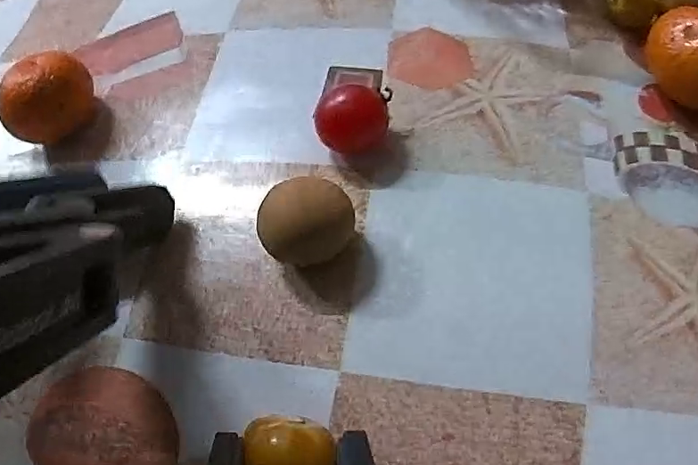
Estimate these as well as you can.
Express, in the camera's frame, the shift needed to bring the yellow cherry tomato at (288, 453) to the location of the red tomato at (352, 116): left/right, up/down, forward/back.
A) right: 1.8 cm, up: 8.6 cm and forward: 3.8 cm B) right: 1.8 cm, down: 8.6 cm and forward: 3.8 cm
A) right: 1.8 cm, up: 8.6 cm and forward: 3.8 cm
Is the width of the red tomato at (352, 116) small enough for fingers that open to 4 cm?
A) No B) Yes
B) Yes
